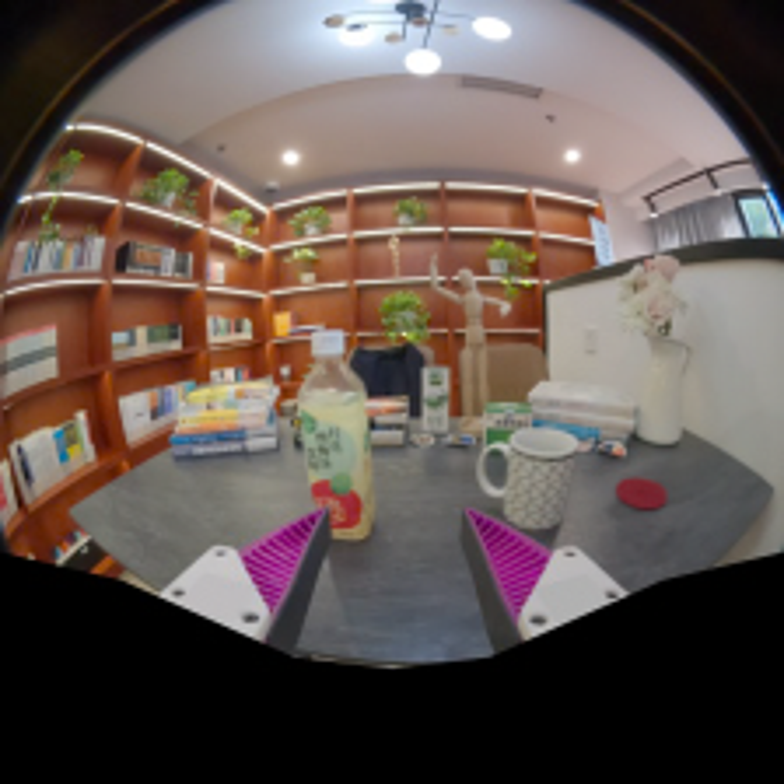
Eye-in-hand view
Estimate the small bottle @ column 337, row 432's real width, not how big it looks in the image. ~63 millimetres
